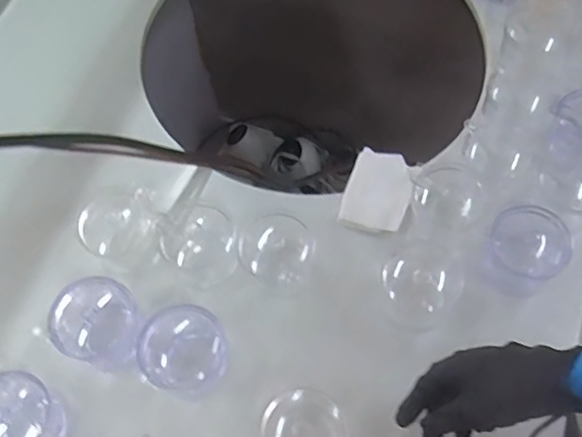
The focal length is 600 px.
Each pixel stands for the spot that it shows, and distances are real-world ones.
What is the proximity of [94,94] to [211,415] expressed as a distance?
3.030 feet

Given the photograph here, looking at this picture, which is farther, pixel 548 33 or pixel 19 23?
pixel 19 23

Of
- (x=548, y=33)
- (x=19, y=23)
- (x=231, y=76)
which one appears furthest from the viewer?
(x=231, y=76)

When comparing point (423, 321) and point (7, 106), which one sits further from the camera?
point (7, 106)

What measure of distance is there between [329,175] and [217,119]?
1.066 feet

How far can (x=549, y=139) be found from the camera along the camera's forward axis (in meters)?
0.672

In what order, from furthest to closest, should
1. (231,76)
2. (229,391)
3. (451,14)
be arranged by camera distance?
1. (231,76)
2. (451,14)
3. (229,391)

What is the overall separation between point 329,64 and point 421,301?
2.640 feet

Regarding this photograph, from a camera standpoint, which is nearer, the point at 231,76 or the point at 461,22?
the point at 461,22

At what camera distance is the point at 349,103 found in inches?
54.26

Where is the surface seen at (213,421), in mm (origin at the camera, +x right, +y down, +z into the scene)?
(-77, 203, 594)

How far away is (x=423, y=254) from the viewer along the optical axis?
0.625 meters

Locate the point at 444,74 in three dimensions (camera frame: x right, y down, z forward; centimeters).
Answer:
(29.4, -27.4, 115.6)

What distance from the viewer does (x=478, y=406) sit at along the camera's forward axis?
1.572ft

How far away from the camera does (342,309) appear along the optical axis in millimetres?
633

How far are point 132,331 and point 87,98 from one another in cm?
83.7

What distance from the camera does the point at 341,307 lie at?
0.633 m

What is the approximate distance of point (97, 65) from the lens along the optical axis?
1.286 metres

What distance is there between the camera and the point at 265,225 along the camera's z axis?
66.1 cm

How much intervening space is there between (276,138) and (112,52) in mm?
447

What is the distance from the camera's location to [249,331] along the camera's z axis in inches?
24.89

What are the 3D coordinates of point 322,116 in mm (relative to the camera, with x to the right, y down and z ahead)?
(76, -240, 1447)

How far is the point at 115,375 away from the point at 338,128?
3.129 feet
